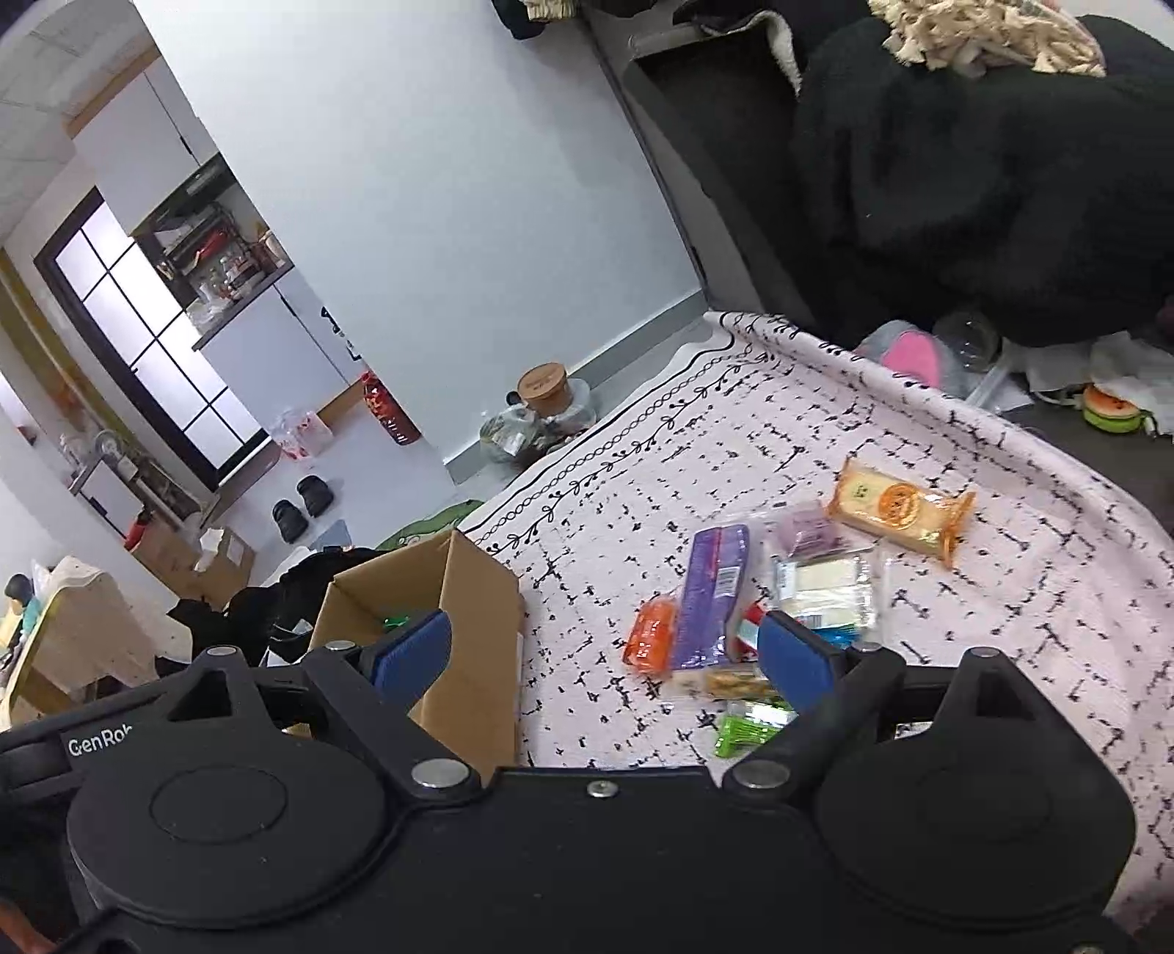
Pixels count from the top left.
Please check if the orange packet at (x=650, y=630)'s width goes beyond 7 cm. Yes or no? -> no
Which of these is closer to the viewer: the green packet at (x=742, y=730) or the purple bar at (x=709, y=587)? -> green packet
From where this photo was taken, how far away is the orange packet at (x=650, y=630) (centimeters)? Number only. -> 35.2
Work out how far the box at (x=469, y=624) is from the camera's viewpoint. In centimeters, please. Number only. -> 36.0
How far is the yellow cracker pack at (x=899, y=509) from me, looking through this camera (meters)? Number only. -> 0.316
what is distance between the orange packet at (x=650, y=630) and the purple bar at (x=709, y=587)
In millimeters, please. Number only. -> 48
